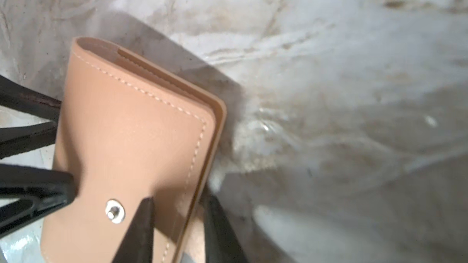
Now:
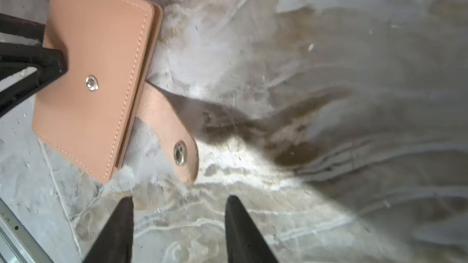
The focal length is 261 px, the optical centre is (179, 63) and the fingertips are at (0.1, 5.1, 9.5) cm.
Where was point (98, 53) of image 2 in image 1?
[127, 171]
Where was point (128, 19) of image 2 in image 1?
[176, 130]
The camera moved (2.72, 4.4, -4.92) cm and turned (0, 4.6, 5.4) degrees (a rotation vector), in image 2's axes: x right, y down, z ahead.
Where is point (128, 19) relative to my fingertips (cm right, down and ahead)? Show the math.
Match in image 1: (176, 130)
Lens distortion: small
With the camera's turn undone = (176, 130) rotated by (0, -4.6, -5.4) degrees = (161, 131)
Shift in y = 131 - 19 = 112 px
Pixels from centre = 131 - 63 = 68 px
Depth = (focal length × move down - pixels from centre × move ahead) / shift = (261 × 4.4 - 68 × (-4.92)) / 112 = (1148.4 - (-334.56)) / 112 = 1482.96 / 112 = 13.2 cm
Right of the camera = (x - centre x) × depth / focal length = (128 - 179) × 13.2 / 261 = -2.6 cm
Down from the camera = (y - centre y) × depth / focal length = (19 - 63) × 13.2 / 261 = -2.2 cm
Offset = (right, down, depth) - fingertips = (-2.6, -2.2, 13.2) - (0.1, 5.1, 9.5) = (-2.7, -7.3, 3.7) cm
Between the fingers? no
